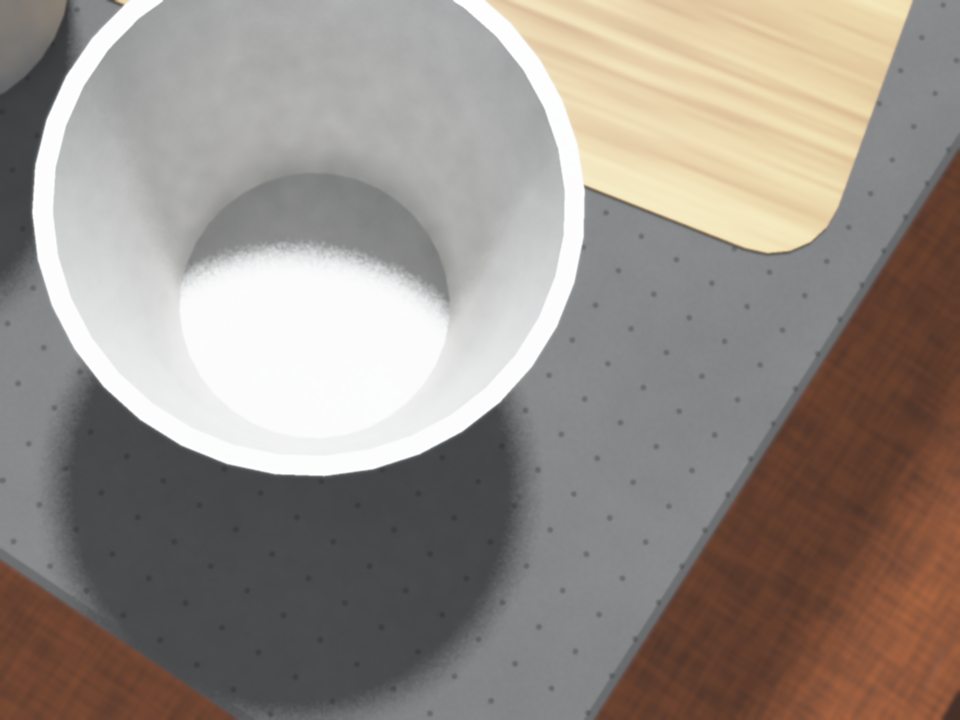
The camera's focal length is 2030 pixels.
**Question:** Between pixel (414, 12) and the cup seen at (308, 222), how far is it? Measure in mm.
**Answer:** 88

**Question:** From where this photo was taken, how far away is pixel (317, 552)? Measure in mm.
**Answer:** 416

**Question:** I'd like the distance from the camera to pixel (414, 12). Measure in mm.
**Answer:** 342

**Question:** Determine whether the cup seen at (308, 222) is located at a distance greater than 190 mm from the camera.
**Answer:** Yep

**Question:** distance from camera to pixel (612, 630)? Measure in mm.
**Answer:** 418

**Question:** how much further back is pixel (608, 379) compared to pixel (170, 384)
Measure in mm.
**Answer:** 62

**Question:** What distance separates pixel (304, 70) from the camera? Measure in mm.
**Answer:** 374

